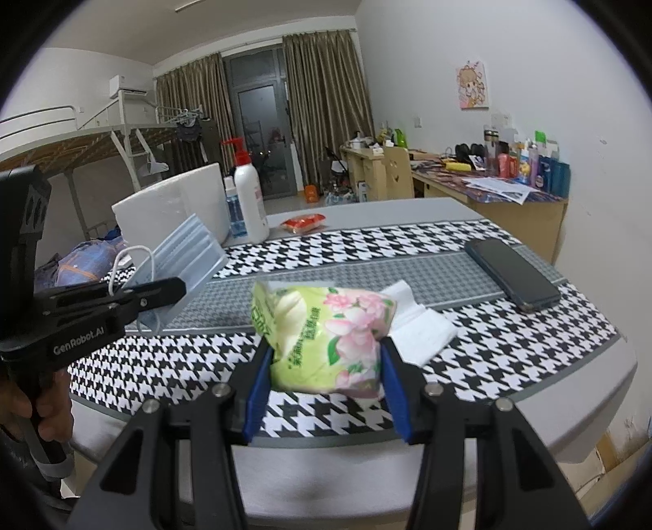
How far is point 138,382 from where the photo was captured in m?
0.192

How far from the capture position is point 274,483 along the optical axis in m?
0.119

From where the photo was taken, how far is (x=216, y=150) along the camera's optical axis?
3.110 metres

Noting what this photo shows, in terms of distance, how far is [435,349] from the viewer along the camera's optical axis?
193mm

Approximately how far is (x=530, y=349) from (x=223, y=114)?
4202mm

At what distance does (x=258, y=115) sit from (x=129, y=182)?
2.187 m

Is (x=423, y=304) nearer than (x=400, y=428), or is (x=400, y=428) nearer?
(x=400, y=428)

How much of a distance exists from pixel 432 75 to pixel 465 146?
2.954 ft

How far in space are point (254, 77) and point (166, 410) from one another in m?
4.391

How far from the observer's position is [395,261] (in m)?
0.339

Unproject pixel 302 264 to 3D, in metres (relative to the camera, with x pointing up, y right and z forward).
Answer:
(0.019, -0.035, 0.361)

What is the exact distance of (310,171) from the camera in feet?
11.728

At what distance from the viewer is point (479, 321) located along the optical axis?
0.714 feet

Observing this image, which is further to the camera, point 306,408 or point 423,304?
point 423,304

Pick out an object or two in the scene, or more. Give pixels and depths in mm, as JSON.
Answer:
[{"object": "tissue pack", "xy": [322, 330], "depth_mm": 99}]

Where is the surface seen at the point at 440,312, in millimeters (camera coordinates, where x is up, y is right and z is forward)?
(-36, 118, 239)

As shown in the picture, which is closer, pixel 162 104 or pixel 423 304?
pixel 423 304

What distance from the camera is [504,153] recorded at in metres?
0.805
